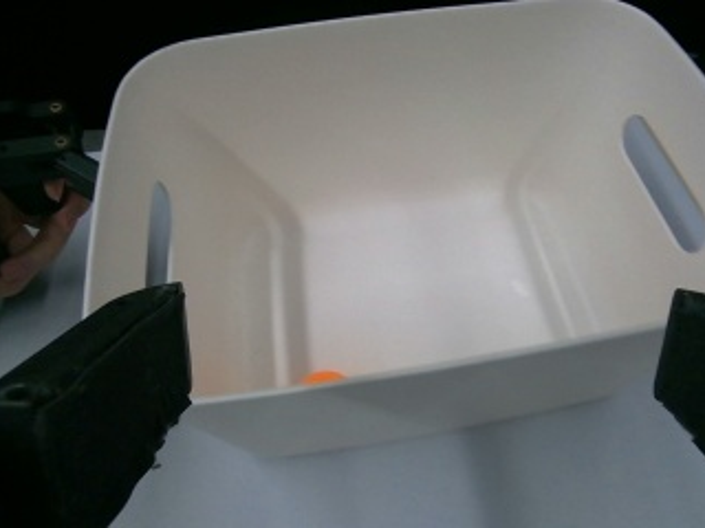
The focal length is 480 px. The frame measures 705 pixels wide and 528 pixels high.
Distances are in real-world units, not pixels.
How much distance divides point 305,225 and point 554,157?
180 mm

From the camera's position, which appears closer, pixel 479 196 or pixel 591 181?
pixel 591 181

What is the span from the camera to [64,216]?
0.276m

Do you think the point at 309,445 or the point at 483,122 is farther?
the point at 483,122

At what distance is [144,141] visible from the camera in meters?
0.230

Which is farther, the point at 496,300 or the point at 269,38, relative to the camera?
the point at 496,300

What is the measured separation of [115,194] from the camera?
199 mm

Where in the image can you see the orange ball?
[322, 377]

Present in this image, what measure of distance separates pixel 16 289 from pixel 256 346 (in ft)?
0.466

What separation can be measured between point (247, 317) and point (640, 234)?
0.782 ft

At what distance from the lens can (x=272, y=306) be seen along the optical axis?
32.2cm

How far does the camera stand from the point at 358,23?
241mm

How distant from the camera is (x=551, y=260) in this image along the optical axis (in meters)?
0.325

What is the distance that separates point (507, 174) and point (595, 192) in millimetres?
69

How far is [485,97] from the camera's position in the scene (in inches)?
11.45

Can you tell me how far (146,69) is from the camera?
22.8 centimetres

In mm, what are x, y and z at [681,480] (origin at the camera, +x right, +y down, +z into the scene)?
(182, 120, 254)

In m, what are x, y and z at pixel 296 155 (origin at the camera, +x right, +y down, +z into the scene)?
(-0.036, -0.070, 0.309)
